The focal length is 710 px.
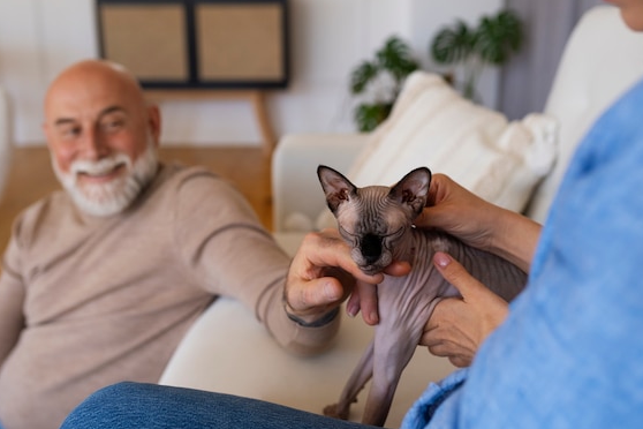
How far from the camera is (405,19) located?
419 centimetres

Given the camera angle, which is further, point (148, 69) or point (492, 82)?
point (148, 69)

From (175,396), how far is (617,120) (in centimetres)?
58

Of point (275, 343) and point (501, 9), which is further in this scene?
point (501, 9)

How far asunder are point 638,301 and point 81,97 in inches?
48.0

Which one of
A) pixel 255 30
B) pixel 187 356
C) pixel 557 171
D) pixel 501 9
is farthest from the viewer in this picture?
pixel 255 30

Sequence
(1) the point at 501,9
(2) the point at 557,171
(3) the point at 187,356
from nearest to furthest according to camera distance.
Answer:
(3) the point at 187,356 < (2) the point at 557,171 < (1) the point at 501,9

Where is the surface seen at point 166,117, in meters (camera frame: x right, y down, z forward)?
(-1.10, -0.69, 4.98)

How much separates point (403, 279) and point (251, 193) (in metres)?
3.20

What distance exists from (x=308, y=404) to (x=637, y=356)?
0.67 metres

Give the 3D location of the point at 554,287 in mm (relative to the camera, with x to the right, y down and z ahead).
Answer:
(131, 41, 398)

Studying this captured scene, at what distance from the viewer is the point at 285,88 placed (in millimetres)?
4650

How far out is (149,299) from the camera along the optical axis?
1.28 m

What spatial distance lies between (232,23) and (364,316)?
3.90m

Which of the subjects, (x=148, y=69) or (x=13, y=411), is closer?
(x=13, y=411)

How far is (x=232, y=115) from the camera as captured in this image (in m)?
4.99

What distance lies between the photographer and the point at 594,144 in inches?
15.9

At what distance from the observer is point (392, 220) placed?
68cm

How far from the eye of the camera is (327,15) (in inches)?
185

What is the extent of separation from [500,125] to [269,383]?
733 mm

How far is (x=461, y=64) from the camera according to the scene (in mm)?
3861

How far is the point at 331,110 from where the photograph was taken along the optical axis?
16.2 feet

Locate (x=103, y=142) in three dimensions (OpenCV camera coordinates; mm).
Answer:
(-437, -144, 1410)
